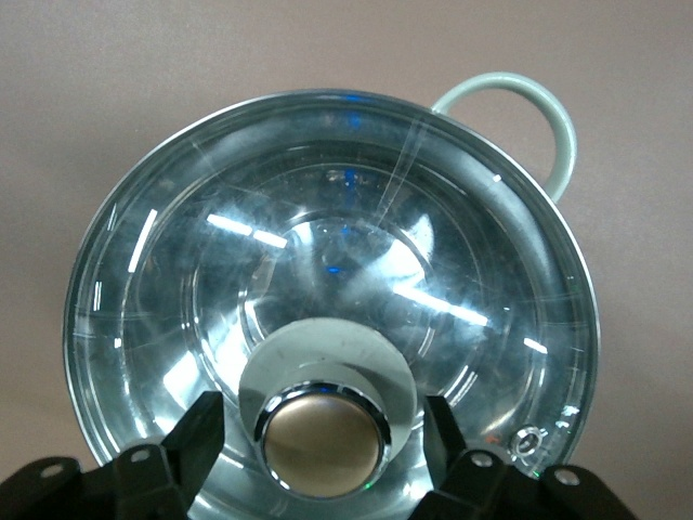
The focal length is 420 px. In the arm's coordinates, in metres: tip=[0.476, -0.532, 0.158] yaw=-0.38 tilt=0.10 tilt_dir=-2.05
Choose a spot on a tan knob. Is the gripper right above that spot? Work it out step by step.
Tan knob: pixel (323, 437)
Going straight down, the gripper lands at: (323, 423)
Error right in the picture ≈ 0.002 m
Error up in the picture ≈ 0.016 m (measured in the arm's xy plane; from this camera angle, the point appears below the landing spot)
Picture right, in the arm's axes = (cos(yaw), sin(yaw)) = (cos(-0.38), sin(-0.38)) = (0.929, -0.371)
Picture up, in the arm's axes = (-sin(yaw), cos(yaw)) = (0.371, 0.929)
Move = error right × picture right + error up × picture up = 0.002 × (0.929, -0.371) + 0.016 × (0.371, 0.929) = (0.008, 0.014) m
Goal = tip + move = (0.476, -0.532) + (0.008, 0.014) = (0.484, -0.518) m
Distance to move = √(0.008² + 0.014²) = 0.016 m
Lined up (within 0.02 m)? 0.016 < 0.02, so yes
